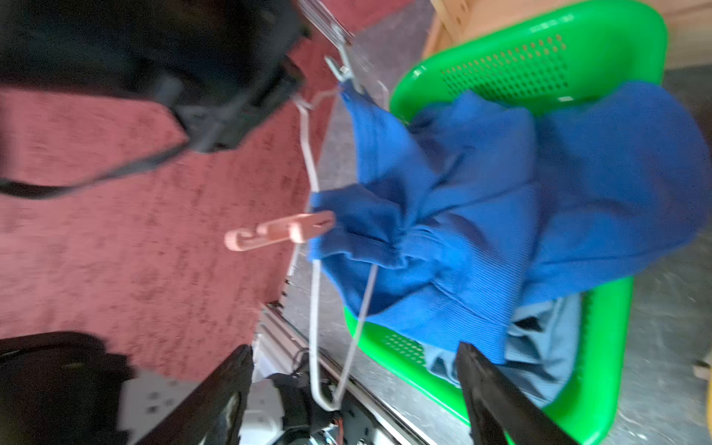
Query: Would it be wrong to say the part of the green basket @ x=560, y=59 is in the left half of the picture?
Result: Yes
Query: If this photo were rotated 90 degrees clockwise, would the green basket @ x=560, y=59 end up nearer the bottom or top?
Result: Bottom
